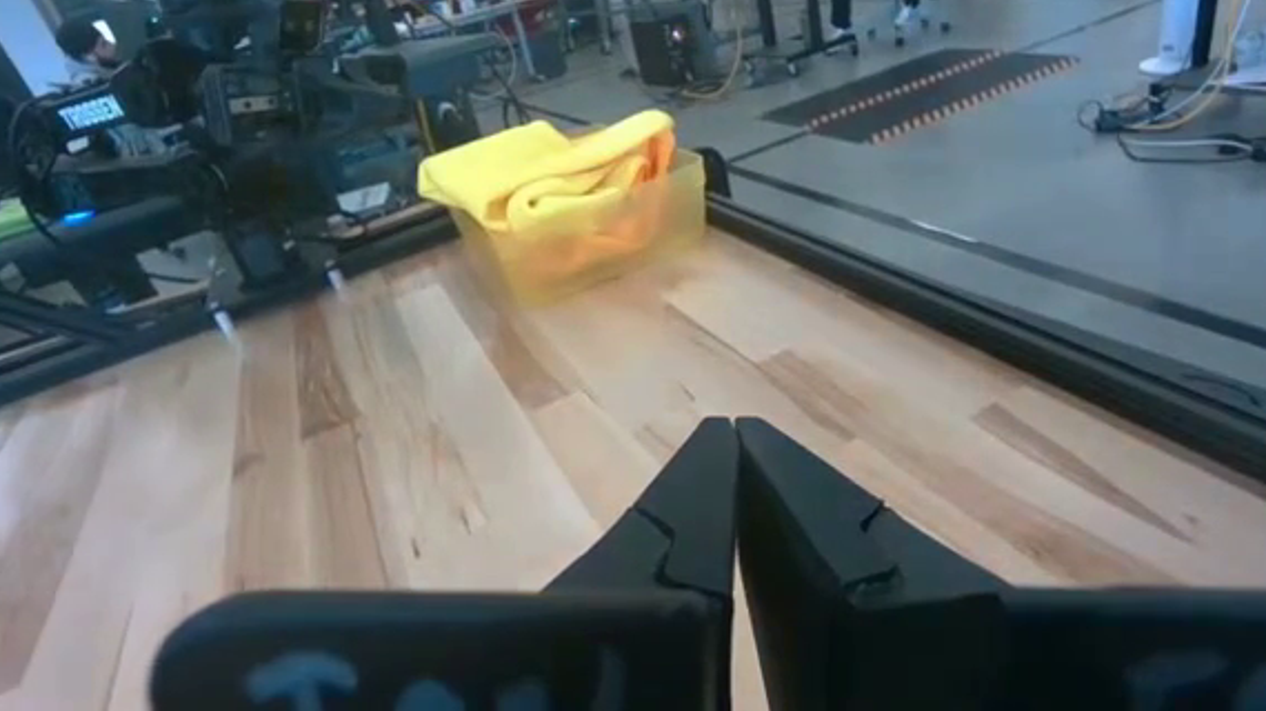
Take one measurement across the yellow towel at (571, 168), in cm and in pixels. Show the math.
Physical size: about 21.4 cm
Endpoints: (424, 196), (673, 149)
Size in pixels = sqrt((673 - 424)^2 + (196 - 149)^2) = 253 px
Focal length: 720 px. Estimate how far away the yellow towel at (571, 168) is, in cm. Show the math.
Distance from the camera = focal length * physical size / size in pixels = 720 * 21.4 / 253 = 60.9 cm
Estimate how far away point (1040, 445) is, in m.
0.33
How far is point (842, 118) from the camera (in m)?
3.63
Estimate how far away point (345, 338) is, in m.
0.59
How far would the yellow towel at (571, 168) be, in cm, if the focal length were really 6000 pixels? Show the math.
Distance from the camera = focal length * physical size / size in pixels = 6000 * 21.4 / 253 = 507.5 cm
